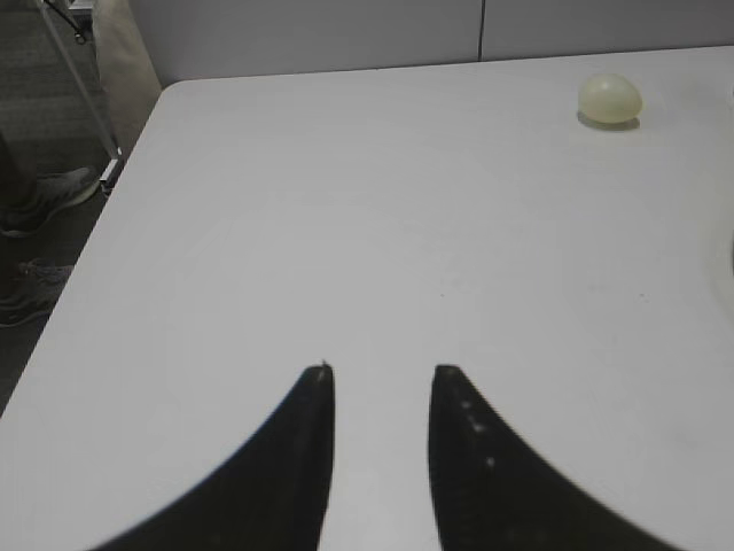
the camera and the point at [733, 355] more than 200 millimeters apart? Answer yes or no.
yes

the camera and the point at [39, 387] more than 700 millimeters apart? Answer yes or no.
no

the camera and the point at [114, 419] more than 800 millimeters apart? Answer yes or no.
no

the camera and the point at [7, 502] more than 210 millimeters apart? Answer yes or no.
yes

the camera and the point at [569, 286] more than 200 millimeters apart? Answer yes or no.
yes

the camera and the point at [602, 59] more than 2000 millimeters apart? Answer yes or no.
no

